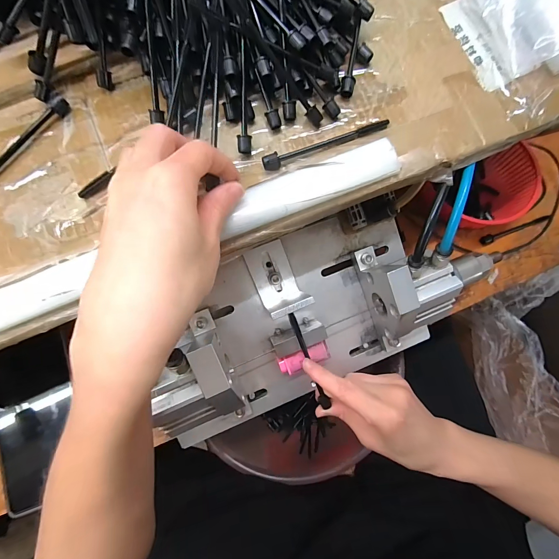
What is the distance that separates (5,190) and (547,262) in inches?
20.92

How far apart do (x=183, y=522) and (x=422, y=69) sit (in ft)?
1.939

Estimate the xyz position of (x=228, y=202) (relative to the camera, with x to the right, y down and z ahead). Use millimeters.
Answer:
(-31, -48, 197)

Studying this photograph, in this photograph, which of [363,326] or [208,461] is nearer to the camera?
[363,326]

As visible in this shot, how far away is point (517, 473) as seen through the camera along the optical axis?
0.843ft

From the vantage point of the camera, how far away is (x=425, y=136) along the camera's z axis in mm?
231

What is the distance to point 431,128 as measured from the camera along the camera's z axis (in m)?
0.233

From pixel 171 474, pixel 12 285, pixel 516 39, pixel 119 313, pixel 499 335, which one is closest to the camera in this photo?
pixel 119 313

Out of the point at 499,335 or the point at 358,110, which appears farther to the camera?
the point at 499,335

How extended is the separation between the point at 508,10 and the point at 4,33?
1.184 feet

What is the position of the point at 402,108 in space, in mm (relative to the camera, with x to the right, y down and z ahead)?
(96, -132, 237)

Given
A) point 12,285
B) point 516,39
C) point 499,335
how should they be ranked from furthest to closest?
1. point 499,335
2. point 516,39
3. point 12,285

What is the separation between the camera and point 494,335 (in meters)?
0.618

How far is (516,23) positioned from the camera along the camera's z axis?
0.767 ft

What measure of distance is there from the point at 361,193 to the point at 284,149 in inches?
2.57

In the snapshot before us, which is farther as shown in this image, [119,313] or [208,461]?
[208,461]

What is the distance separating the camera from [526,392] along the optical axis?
56.4 centimetres

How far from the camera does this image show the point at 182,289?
0.476ft

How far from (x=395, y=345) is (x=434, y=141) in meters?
0.185

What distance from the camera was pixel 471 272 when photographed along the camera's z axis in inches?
11.01

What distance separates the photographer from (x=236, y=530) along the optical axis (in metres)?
0.410

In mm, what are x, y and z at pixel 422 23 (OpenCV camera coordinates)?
(118, -209, 251)

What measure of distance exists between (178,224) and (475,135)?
0.758 feet
